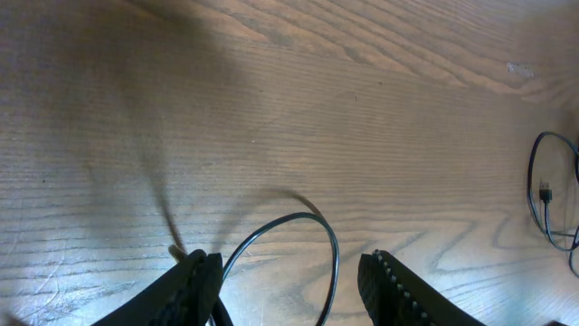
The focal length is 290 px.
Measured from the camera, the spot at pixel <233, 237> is 232 millimeters away.
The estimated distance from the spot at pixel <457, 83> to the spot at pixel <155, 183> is 368 millimeters.
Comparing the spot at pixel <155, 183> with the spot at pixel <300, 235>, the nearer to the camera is the spot at pixel <155, 183>.
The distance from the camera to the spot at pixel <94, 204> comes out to 186 millimeters.
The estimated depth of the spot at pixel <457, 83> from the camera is 372 millimeters.
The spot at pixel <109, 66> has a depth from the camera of 189 millimeters.
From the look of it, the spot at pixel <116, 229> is 192 millimeters from the camera.
